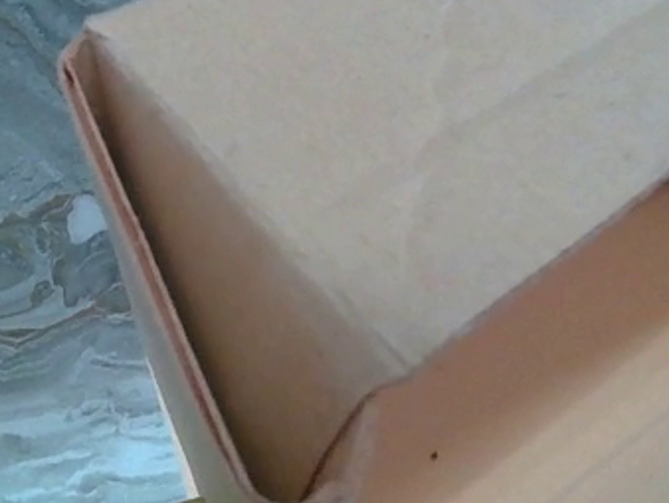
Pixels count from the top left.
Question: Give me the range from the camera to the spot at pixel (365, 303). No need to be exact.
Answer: About 6 centimetres from the camera.

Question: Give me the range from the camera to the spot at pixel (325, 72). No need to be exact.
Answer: About 8 centimetres from the camera.

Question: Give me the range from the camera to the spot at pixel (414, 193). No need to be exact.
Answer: About 7 centimetres from the camera.

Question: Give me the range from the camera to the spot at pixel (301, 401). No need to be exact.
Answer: About 6 centimetres from the camera.

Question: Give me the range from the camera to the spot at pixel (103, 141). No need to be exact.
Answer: About 8 centimetres from the camera.

